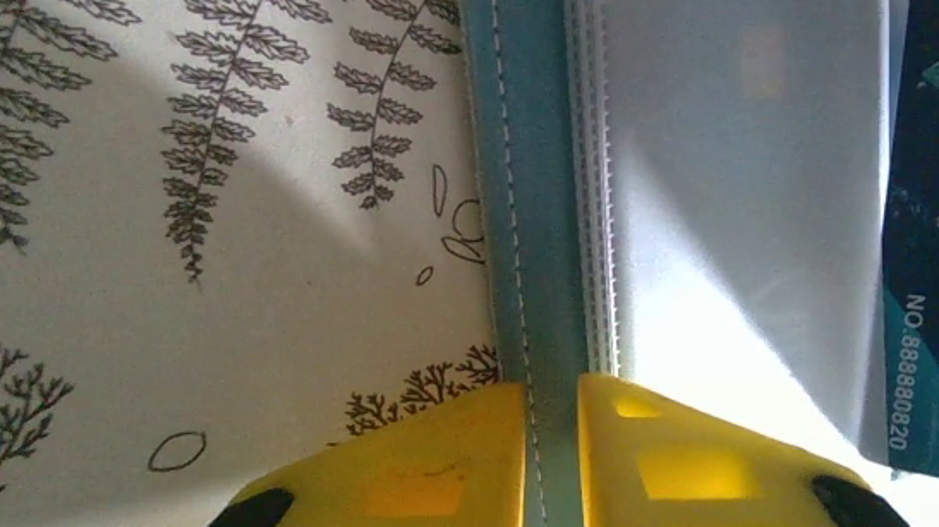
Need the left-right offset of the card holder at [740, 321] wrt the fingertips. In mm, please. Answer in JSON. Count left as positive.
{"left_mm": -29}

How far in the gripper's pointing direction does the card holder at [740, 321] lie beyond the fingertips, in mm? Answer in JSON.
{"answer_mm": 13}

